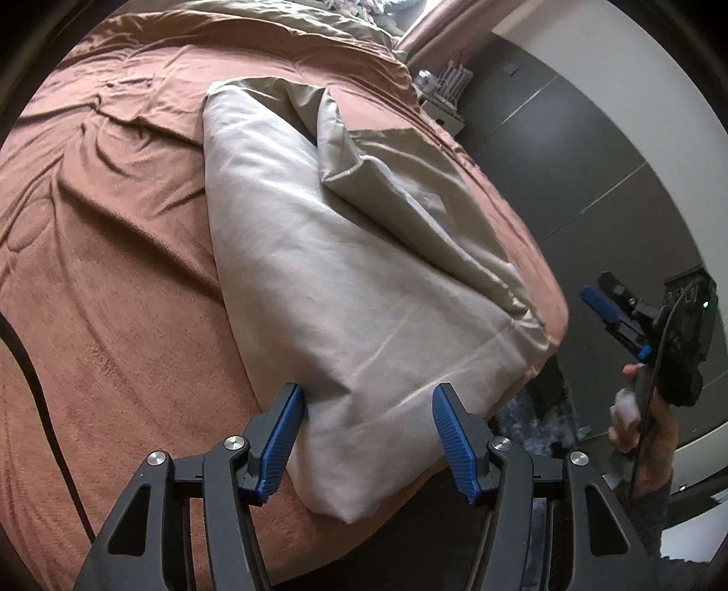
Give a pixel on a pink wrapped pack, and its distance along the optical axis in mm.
no pink wrapped pack in view
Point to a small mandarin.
small mandarin not visible
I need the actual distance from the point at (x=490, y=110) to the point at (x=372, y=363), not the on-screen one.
1833 mm
